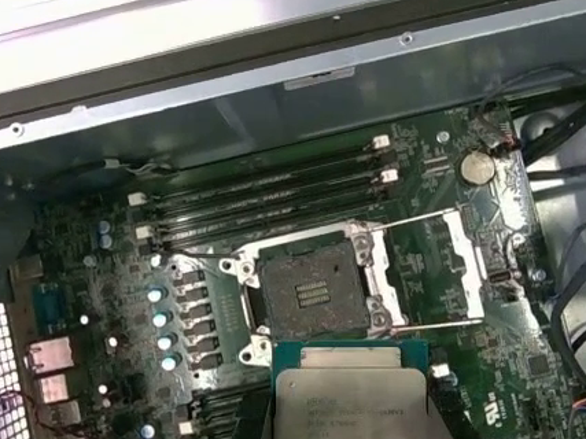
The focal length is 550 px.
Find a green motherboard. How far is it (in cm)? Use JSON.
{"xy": [217, 305], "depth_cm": 32.7}
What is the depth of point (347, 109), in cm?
28.7
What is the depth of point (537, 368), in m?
0.322
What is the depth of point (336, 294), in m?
0.324
